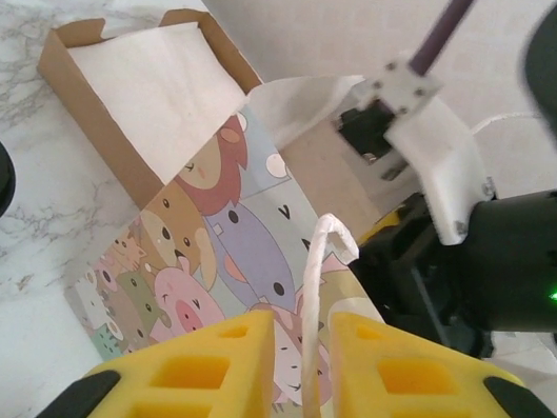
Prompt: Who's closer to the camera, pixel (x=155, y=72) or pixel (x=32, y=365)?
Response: Pixel (x=32, y=365).

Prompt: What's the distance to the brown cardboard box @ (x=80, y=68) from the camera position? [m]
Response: 0.397 m.

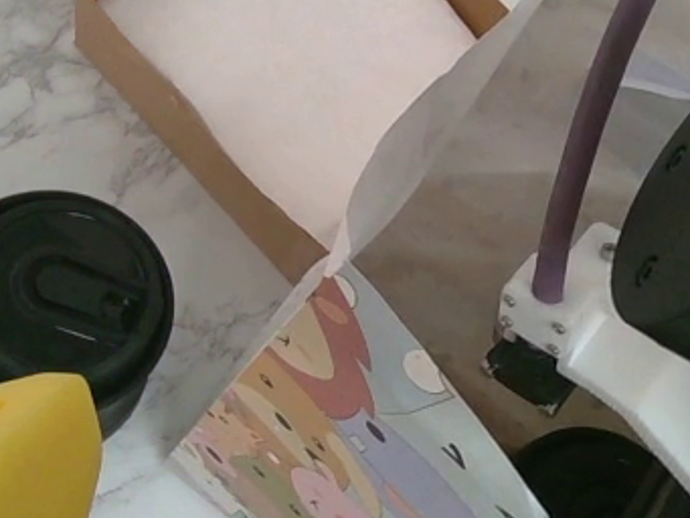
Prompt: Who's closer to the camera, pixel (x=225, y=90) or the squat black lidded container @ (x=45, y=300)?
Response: The squat black lidded container @ (x=45, y=300).

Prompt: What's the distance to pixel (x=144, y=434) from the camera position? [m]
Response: 0.395 m.

